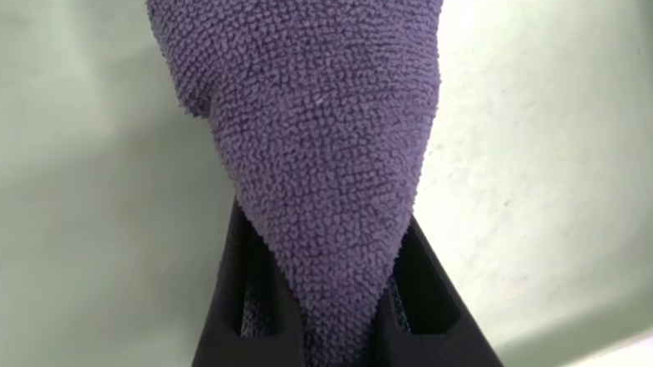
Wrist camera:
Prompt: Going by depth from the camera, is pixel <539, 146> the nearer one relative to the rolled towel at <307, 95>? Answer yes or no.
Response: No

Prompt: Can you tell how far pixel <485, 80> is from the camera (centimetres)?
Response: 15.4 cm

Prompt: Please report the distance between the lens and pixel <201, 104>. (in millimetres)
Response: 99 mm

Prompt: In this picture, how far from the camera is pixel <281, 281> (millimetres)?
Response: 91 mm

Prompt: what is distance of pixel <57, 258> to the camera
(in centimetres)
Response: 13.5 cm

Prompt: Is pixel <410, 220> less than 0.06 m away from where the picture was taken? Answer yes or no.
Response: No

